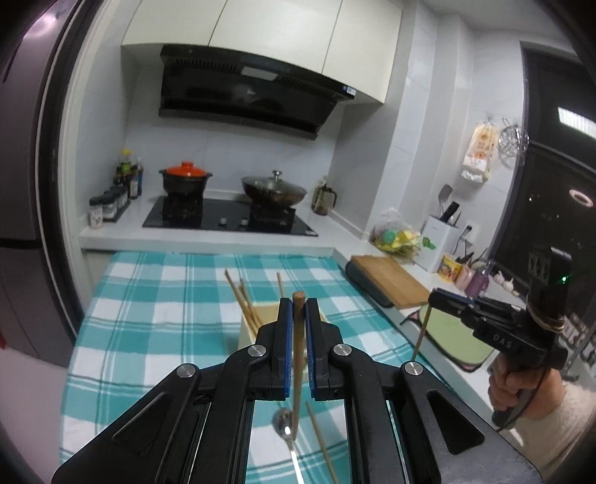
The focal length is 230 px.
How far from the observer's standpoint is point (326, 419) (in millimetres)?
343

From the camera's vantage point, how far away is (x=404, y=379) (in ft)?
0.198

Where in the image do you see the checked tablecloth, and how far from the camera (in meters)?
(157,298), 0.516 meters

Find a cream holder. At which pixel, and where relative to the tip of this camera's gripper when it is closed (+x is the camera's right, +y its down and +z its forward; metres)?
[248,333], offset (-0.081, 0.113, 0.235)

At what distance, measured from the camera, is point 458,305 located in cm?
18.8

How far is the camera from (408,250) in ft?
3.348

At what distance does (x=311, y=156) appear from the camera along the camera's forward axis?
1348 mm

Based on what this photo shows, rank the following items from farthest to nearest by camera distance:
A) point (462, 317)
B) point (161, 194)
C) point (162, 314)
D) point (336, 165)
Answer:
point (336, 165) > point (161, 194) > point (162, 314) > point (462, 317)

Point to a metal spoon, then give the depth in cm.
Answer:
(282, 419), 31.2 cm

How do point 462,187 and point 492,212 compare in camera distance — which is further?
point 462,187

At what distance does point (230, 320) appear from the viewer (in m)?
0.532

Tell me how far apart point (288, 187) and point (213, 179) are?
0.469m

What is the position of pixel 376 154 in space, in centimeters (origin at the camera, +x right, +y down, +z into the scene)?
(40.2, -46.1, 103.5)

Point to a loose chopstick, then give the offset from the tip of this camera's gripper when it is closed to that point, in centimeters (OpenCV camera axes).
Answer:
[321,439], offset (4.5, 30.6, 16.7)

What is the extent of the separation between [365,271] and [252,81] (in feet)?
3.162

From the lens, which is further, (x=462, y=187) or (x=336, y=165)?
(x=336, y=165)

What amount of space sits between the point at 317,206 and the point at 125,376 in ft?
4.257

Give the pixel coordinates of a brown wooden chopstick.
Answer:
(297,357)

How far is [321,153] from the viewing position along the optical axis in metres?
1.363

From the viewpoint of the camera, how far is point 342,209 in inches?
51.05

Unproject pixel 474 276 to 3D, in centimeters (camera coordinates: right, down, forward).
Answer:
(79.5, 13.3, 79.7)

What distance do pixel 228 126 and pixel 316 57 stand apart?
0.594 m
